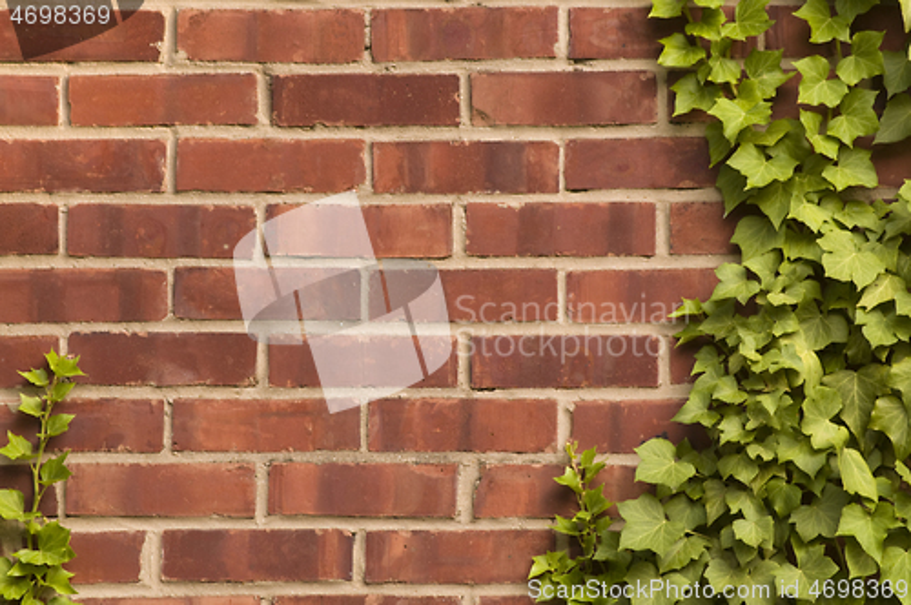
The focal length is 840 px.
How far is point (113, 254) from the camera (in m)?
0.916
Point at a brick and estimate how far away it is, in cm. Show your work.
Location: (563, 361)
Edges: (472, 361), (656, 359)
Apparent size = √((656 - 472)² + (361 - 359)²) = 184 px
Physical size ≈ 20.1 cm
Depth = focal length × physical size / apparent size = 840 × 20.1 / 184 = 91.8 cm
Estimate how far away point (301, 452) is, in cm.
91.8
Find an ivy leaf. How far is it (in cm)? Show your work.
Location: (647, 525)
Edges: (618, 503), (673, 543)
Apparent size = √((673 - 618)² + (543 - 503)²) = 68 px
Physical size ≈ 7.2 cm
Depth = focal length × physical size / apparent size = 840 × 7.2 / 68 = 88.9 cm
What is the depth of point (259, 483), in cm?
91.6
